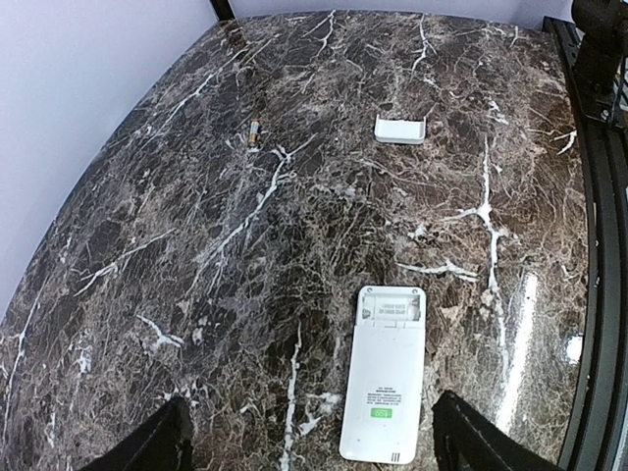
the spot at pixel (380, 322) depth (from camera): 247 mm
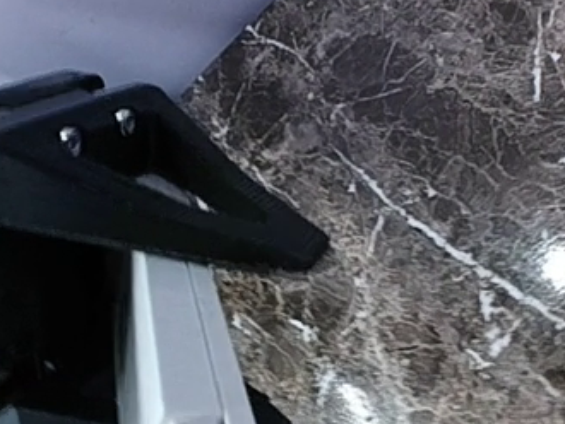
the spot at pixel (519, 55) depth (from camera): 412 mm
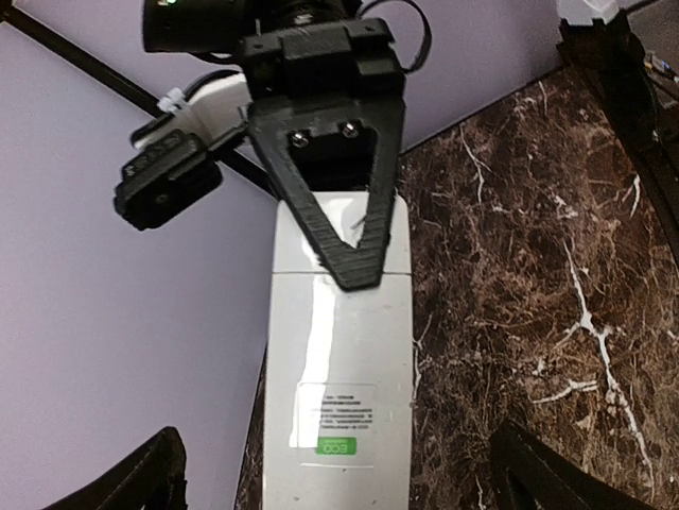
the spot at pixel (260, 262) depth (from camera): 844 mm
